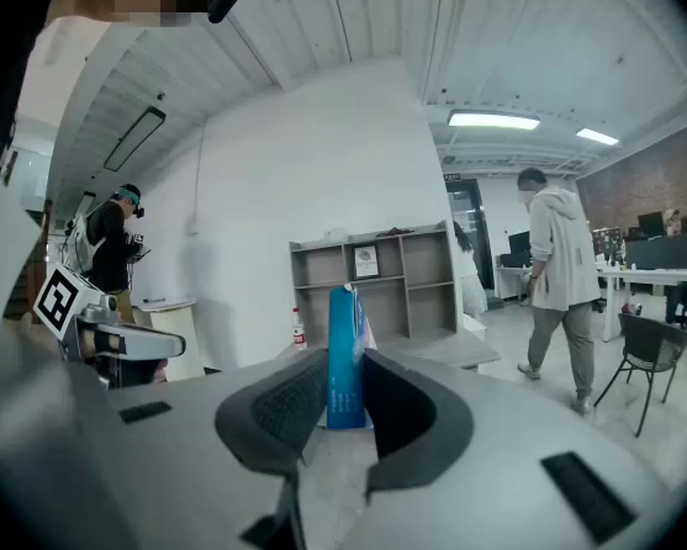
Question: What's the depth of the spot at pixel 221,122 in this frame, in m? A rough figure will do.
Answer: Approximately 1.29 m.

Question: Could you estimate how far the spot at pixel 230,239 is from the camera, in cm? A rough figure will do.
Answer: Approximately 128 cm.

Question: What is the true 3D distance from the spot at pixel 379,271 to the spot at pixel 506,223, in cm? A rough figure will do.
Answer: Approximately 385 cm.

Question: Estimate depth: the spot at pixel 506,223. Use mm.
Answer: Approximately 3005 mm.

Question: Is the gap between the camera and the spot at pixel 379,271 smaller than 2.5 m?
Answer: Yes.

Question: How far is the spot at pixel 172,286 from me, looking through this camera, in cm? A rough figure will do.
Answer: Approximately 146 cm.

